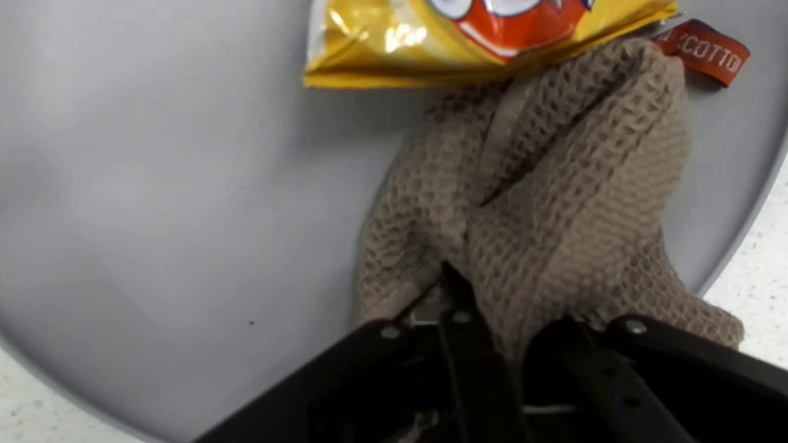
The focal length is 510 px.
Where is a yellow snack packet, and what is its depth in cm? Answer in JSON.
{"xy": [388, 40], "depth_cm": 10.1}
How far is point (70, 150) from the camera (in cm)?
14.3
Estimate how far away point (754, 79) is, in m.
0.17
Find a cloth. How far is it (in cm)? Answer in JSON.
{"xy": [539, 162], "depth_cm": 13.4}
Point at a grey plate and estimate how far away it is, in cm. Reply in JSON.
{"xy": [156, 179], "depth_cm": 15.1}
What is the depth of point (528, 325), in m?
0.12
